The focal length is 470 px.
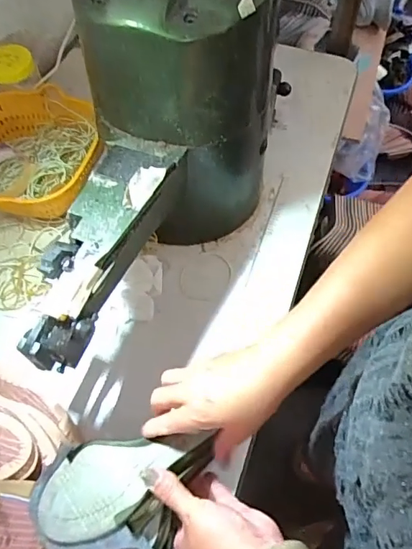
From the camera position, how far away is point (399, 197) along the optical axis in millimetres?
377

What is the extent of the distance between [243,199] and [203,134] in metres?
0.17

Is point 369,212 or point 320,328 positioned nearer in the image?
point 320,328

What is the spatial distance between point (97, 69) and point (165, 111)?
3.01 inches

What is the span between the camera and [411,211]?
0.36m

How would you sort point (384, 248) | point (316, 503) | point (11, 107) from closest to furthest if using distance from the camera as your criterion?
point (384, 248) < point (11, 107) < point (316, 503)

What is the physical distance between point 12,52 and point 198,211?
0.39 m

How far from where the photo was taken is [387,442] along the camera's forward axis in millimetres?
282

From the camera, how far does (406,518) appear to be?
0.28m

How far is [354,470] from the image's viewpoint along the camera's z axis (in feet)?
1.10

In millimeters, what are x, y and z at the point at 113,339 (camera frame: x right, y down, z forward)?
(-115, 81, 585)

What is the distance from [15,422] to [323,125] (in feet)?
2.06

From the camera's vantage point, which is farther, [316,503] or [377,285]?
[316,503]

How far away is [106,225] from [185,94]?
0.15 meters

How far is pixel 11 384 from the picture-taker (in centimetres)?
54.2

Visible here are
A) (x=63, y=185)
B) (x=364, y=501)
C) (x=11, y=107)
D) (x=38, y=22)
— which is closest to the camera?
(x=364, y=501)

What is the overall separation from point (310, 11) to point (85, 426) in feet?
3.08

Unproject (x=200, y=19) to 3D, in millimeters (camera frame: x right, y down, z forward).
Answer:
(-5, -222, 401)

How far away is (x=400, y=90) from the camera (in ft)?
5.53

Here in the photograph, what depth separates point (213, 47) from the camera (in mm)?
410

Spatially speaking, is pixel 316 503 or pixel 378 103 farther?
pixel 378 103

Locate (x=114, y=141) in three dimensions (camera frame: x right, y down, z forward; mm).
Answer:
(-100, -147, 510)

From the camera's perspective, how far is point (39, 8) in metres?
0.77
